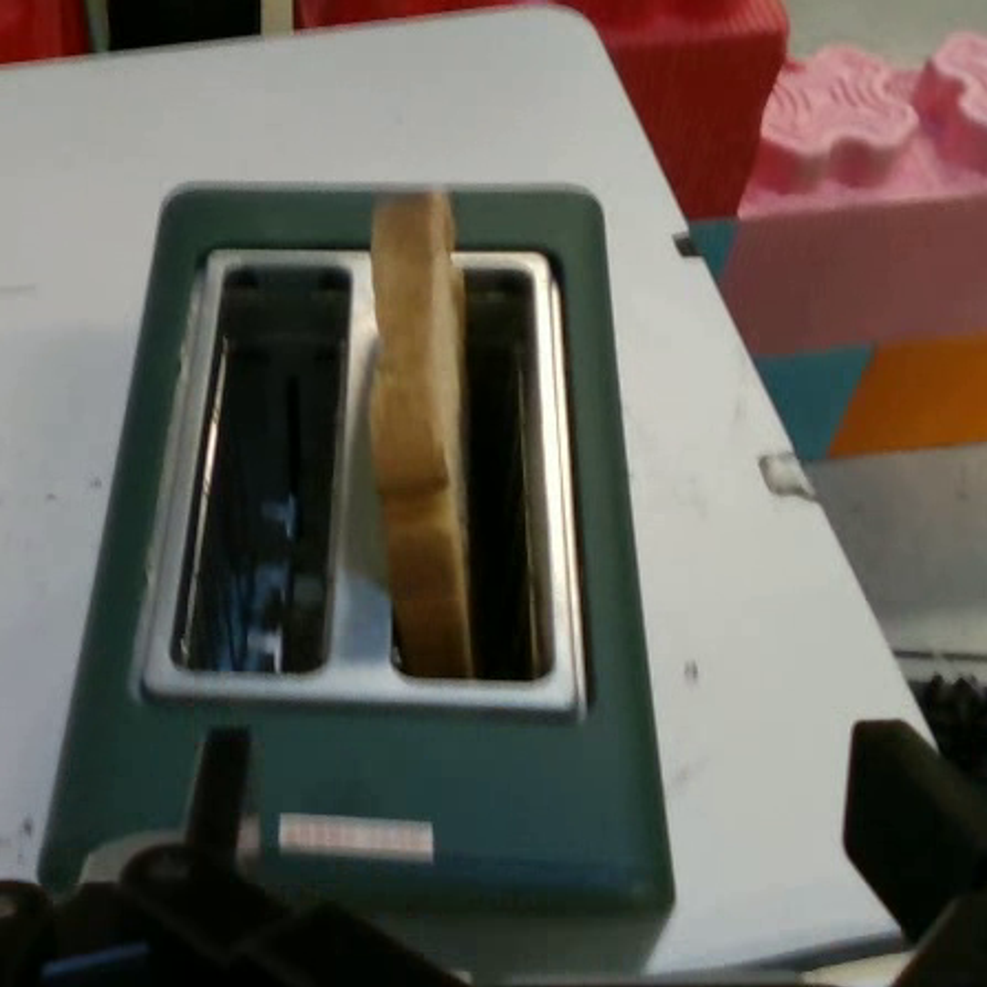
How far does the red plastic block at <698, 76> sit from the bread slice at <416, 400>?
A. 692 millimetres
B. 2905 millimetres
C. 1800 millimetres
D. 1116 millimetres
A. 692 millimetres
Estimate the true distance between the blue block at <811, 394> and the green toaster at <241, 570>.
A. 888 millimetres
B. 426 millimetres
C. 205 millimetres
A. 888 millimetres
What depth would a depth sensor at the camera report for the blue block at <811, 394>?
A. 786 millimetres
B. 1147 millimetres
B. 1147 millimetres
